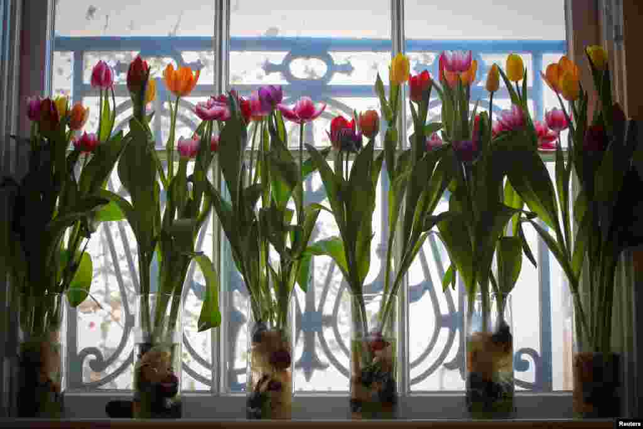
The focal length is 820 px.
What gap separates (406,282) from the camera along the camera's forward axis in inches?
62.8

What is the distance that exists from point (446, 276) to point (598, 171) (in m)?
0.33

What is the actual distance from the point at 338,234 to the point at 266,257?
0.24 metres

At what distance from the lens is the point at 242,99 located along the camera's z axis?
146cm

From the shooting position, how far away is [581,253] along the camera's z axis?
147cm

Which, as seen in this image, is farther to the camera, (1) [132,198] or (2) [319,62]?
(2) [319,62]

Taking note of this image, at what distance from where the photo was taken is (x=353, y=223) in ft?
4.74

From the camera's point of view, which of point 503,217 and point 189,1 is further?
point 189,1

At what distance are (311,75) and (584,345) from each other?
29.8 inches

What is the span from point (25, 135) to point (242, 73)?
45 centimetres

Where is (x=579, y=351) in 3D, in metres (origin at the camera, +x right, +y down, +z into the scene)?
(0.45, 0.24, 1.43)

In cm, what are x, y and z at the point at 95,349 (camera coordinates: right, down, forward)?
(-44, 26, 160)

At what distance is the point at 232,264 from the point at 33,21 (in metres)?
0.66

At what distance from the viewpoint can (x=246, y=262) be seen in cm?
144

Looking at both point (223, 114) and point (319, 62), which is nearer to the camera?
point (223, 114)

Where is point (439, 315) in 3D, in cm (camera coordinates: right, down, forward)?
(23, 20, 162)

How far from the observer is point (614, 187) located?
4.64ft

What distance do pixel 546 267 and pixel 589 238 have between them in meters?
0.19

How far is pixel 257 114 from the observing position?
4.77 feet

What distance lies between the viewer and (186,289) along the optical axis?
163cm

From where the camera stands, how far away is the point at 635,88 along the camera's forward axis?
1535 mm
